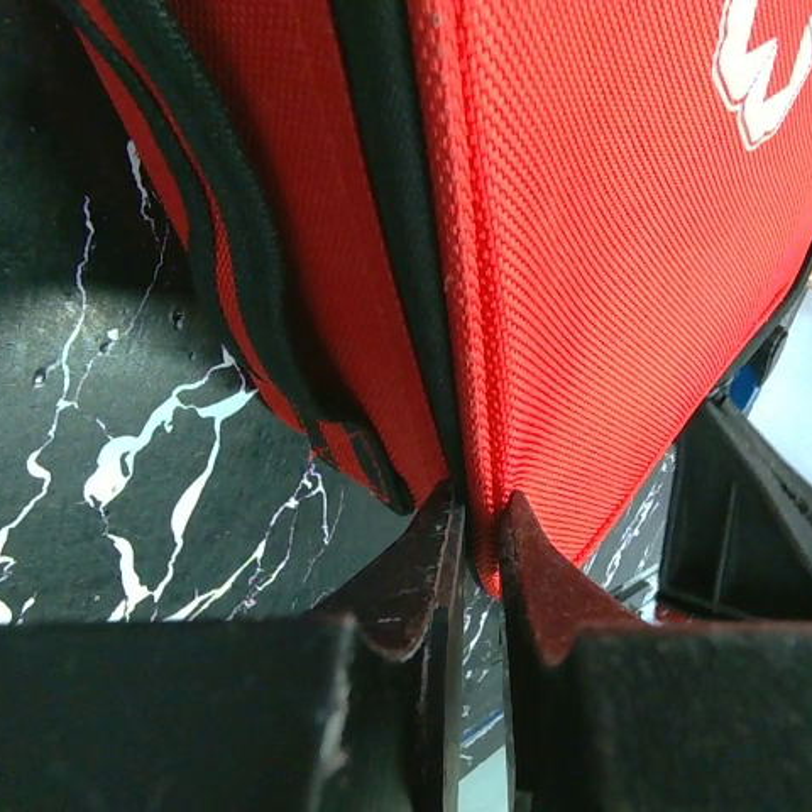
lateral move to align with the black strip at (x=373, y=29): Left by 12 millimetres
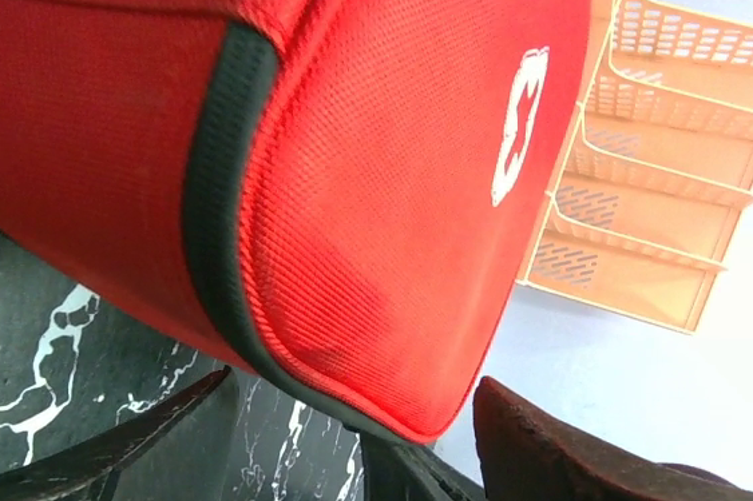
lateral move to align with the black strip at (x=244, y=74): Left by 16 millimetres
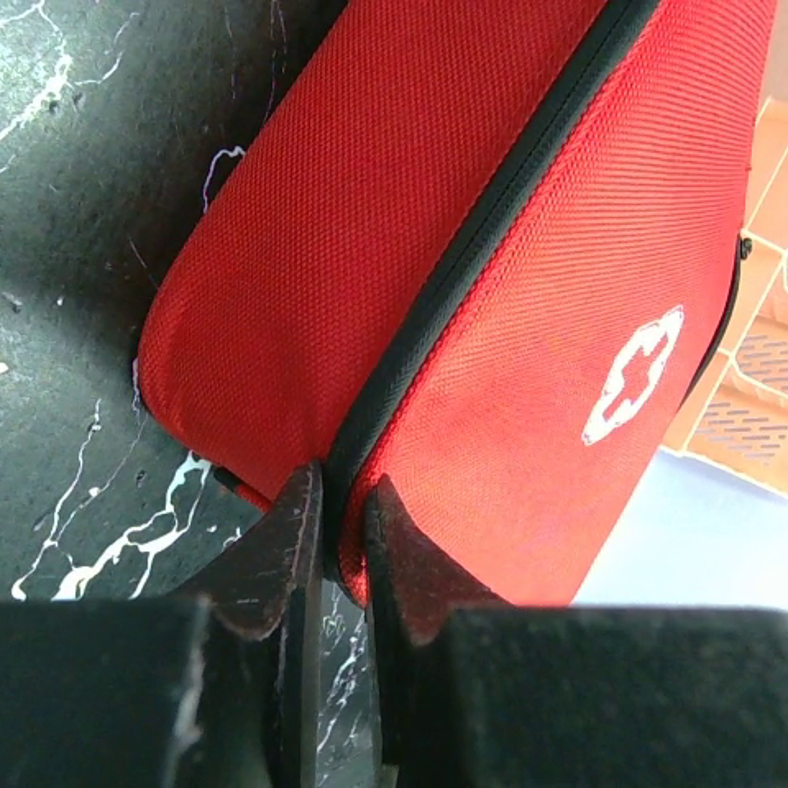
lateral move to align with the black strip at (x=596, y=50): Right by 50 millimetres
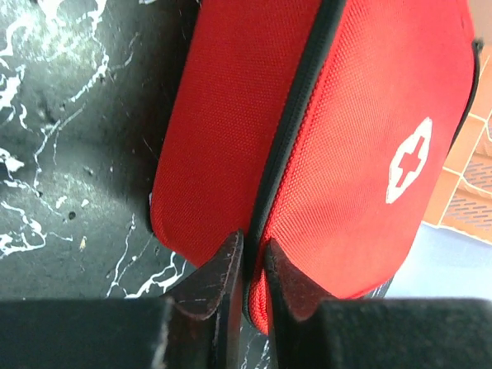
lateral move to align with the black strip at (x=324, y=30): Right by 27 millimetres
